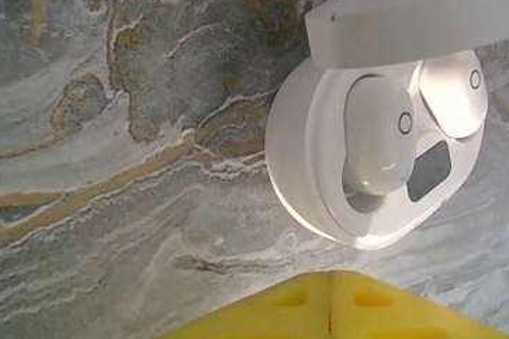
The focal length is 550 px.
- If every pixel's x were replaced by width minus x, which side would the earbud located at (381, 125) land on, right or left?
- Left.
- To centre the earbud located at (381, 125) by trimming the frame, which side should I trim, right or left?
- Left.
